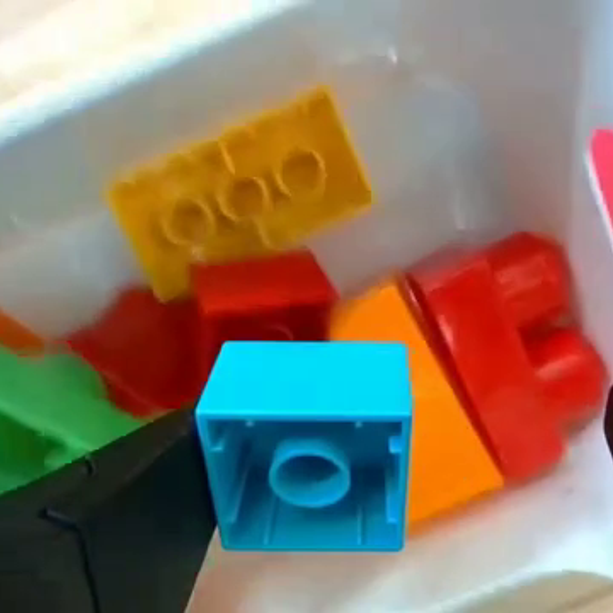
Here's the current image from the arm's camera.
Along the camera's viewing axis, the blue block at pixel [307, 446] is 8.8 centimeters out.
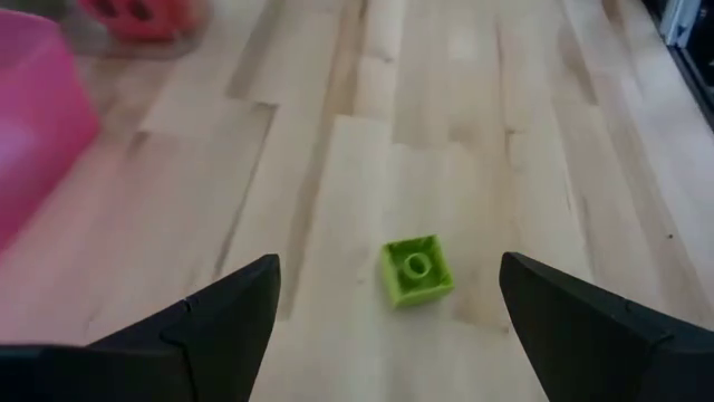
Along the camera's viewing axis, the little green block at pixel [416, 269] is 19.9 centimeters out.
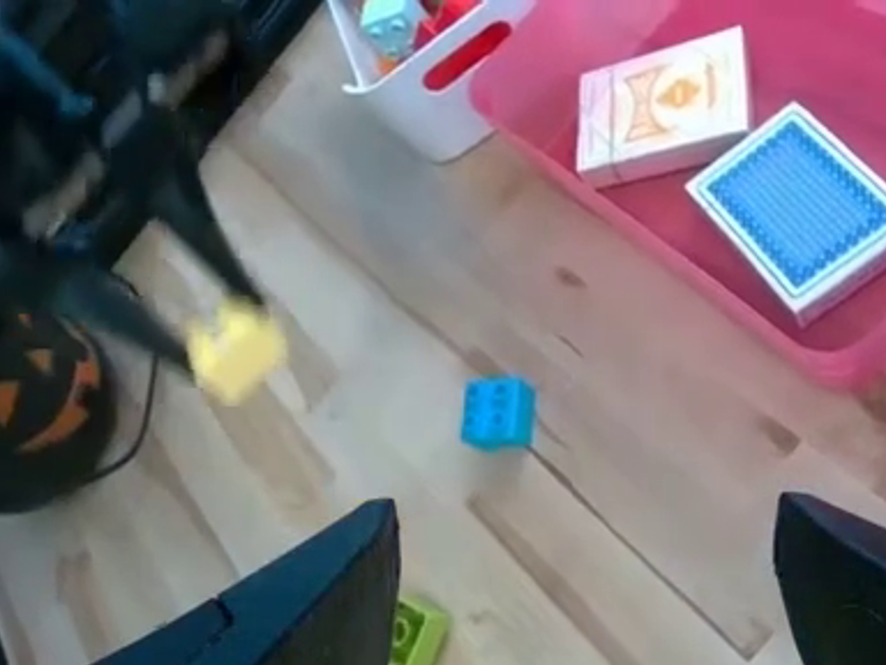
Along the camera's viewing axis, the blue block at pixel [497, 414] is 38.0 centimeters out.
